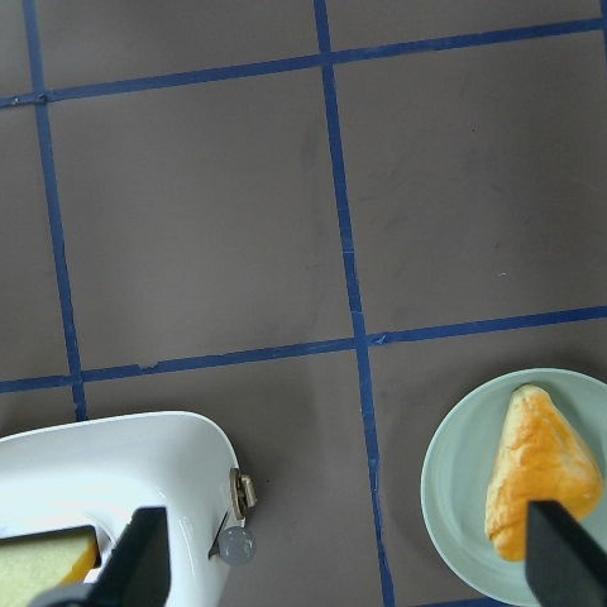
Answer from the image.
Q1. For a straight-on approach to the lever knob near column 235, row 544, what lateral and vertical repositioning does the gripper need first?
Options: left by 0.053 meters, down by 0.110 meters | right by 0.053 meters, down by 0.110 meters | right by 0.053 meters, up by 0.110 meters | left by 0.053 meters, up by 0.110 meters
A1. left by 0.053 meters, down by 0.110 meters

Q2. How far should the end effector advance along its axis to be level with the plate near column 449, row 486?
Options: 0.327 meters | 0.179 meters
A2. 0.327 meters

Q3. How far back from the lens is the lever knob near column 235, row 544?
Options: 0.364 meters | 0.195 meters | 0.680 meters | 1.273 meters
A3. 0.364 meters

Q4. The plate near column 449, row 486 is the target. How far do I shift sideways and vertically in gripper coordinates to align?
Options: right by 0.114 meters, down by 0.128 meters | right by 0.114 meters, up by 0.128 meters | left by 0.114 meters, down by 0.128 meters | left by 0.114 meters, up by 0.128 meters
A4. right by 0.114 meters, down by 0.128 meters

